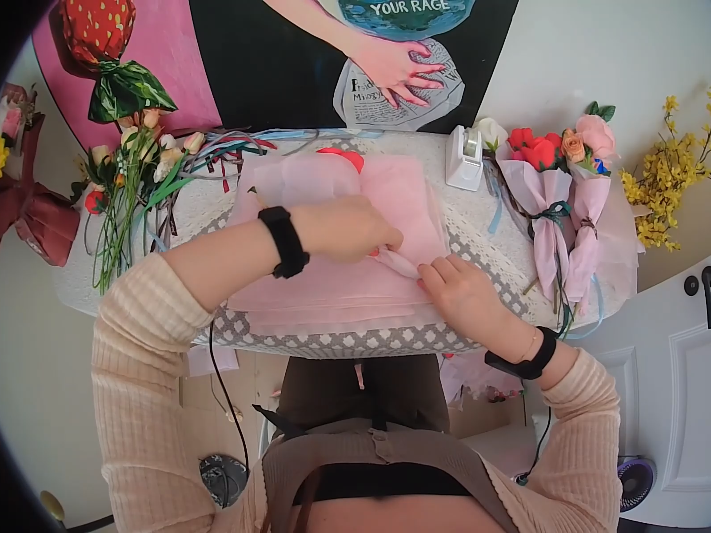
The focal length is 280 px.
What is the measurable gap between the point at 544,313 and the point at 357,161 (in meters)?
0.356

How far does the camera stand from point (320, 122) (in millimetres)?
452

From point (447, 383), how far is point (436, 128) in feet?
3.461

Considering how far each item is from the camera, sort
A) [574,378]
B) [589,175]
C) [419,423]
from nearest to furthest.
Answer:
[574,378] < [589,175] < [419,423]

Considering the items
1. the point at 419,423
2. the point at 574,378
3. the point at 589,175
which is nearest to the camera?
the point at 574,378

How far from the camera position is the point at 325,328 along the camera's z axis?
327 millimetres

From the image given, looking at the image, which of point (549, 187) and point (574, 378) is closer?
point (574, 378)

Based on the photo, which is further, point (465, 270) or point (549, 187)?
point (549, 187)

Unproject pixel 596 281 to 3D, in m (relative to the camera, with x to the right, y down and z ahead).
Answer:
(0.439, 0.030, 0.357)

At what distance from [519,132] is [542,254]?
0.803 feet

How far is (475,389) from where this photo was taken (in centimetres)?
106.6

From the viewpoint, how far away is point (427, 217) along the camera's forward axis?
0.370 metres

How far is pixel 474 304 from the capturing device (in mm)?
269

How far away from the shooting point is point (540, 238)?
1.157ft

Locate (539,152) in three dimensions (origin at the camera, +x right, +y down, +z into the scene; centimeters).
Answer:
(29.8, -19.0, 34.7)

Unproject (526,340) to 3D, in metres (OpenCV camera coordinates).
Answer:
(0.190, 0.086, 0.257)

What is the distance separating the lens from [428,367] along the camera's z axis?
0.645 metres

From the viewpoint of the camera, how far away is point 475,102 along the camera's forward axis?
14.77 inches

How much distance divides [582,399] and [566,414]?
3.5 centimetres

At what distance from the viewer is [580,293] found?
1.082 feet

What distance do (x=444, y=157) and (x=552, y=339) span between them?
345mm

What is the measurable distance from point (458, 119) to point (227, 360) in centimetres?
119.0

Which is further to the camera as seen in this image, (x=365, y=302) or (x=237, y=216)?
(x=237, y=216)
